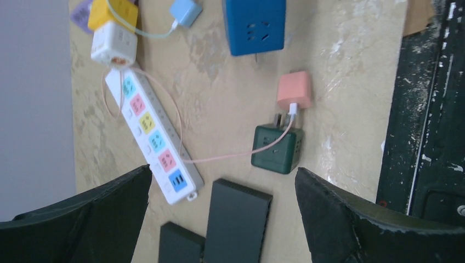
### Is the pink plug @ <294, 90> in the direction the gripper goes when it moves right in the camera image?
Yes.

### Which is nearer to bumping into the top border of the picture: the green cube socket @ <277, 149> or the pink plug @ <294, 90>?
The pink plug.

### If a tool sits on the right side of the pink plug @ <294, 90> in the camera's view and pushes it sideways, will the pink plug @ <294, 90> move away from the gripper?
No.

